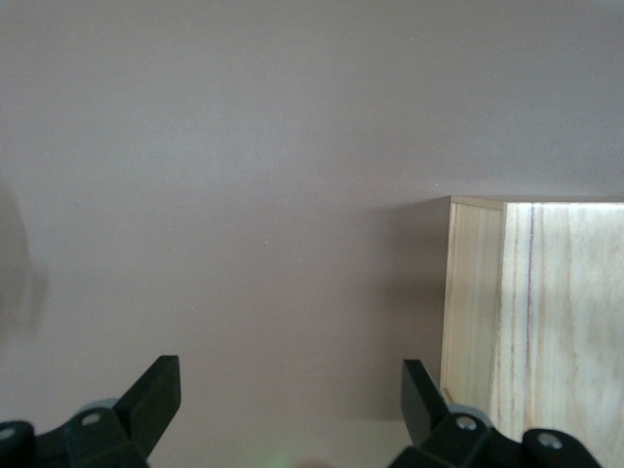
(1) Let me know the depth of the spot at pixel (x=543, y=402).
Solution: about 44.5 cm
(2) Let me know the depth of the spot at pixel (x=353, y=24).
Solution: about 60.3 cm
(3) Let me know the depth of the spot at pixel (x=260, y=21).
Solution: about 61.0 cm
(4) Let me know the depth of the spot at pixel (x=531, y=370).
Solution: about 44.0 cm
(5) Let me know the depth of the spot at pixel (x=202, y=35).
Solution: about 61.8 cm
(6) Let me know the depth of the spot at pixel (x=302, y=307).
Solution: about 67.0 cm
